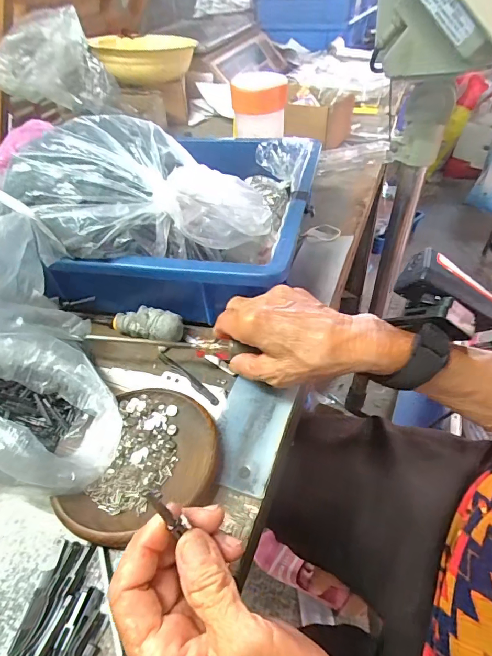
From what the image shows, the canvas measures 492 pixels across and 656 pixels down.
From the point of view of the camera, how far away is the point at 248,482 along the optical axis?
265 mm

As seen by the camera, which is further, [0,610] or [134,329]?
[134,329]

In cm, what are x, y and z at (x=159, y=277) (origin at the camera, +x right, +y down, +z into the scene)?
(-7.3, -4.1, 33.8)

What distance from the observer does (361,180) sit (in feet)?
1.959

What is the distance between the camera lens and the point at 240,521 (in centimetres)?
25.1

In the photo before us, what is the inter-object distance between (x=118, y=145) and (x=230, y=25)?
1.102 m

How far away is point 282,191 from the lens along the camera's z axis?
499 mm

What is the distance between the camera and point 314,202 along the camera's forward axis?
0.550 meters

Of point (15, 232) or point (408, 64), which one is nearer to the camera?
point (15, 232)

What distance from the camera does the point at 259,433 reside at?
28.9 cm

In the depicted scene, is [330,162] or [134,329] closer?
[134,329]

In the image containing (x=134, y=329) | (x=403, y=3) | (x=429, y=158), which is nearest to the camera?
(x=134, y=329)

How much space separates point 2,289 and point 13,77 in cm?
48.1

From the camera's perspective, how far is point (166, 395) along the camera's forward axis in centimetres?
31.0

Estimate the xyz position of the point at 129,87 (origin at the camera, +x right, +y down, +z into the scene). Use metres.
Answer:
(-0.209, -0.428, 0.751)

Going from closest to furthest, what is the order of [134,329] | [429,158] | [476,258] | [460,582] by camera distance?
[460,582], [134,329], [429,158], [476,258]

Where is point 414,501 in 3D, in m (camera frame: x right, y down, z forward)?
(0.146, 0.151, 0.334)

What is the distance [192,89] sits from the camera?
82.1 centimetres

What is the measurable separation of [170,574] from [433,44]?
52.6 cm

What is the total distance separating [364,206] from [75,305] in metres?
0.384

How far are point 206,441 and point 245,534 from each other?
66mm

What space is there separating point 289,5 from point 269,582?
1.437 metres

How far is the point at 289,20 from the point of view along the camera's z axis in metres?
1.186
